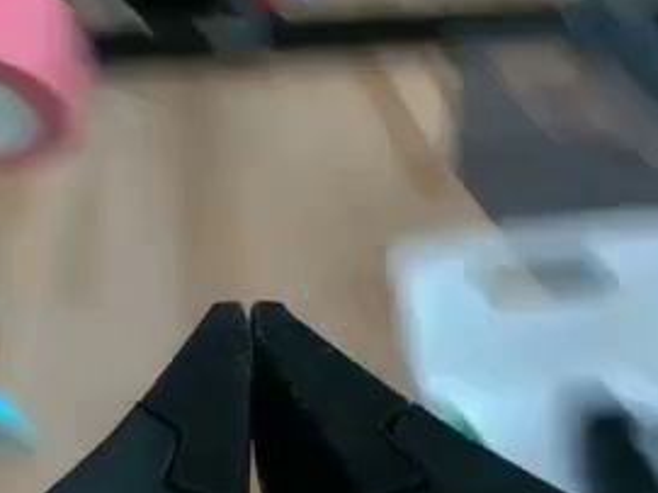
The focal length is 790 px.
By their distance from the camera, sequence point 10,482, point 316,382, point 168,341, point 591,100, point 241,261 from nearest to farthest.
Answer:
point 316,382, point 10,482, point 168,341, point 241,261, point 591,100

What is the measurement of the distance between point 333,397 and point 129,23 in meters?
0.608

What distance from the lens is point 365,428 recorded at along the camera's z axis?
0.238 feet

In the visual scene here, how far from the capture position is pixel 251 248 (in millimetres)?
457

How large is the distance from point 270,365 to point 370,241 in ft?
1.258

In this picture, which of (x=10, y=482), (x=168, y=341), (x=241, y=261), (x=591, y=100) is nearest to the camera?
(x=10, y=482)

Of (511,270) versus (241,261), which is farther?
(241,261)

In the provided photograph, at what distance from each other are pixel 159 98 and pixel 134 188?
0.416ft

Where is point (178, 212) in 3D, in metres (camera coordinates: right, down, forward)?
(-0.094, -0.021, 0.481)

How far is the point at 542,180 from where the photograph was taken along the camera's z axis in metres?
0.496

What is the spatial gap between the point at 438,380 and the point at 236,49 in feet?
1.241

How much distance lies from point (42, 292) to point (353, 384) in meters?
0.369

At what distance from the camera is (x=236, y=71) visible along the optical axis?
25.20 inches

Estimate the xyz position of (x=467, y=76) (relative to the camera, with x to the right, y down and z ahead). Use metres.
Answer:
(0.081, -0.103, 0.495)

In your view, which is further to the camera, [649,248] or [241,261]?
[241,261]

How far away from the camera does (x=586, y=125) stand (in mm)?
568

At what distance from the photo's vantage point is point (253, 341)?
0.092 m

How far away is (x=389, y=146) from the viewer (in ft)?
1.831

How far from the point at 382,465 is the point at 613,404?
29.5 cm

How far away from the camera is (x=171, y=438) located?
0.068m

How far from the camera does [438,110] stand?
60.3 centimetres

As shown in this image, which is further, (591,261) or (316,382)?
(591,261)

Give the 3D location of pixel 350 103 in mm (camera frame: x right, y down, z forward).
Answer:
(14, -108, 605)
